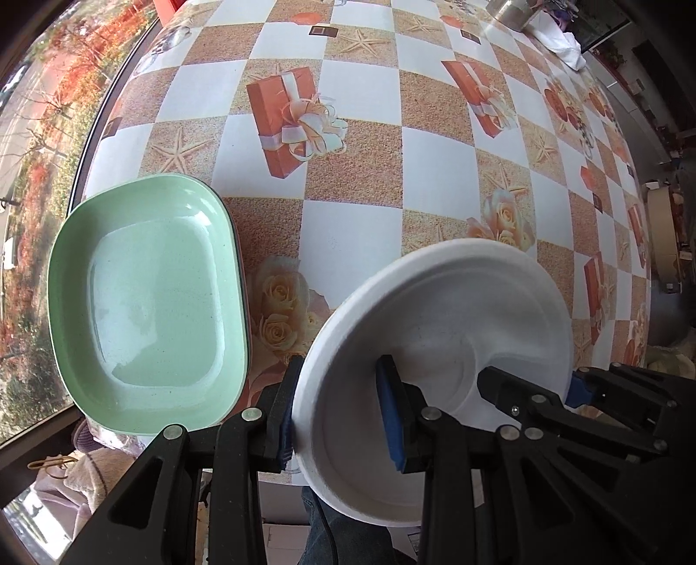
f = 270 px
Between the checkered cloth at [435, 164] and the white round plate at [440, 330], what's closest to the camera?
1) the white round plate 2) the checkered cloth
1
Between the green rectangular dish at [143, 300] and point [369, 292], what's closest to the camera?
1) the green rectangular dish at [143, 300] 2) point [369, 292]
2
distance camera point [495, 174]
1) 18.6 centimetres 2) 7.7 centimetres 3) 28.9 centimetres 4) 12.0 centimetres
1
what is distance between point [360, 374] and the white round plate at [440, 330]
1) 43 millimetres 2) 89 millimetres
1
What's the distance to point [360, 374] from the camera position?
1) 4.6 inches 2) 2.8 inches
1
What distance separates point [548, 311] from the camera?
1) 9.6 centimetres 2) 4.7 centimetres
1
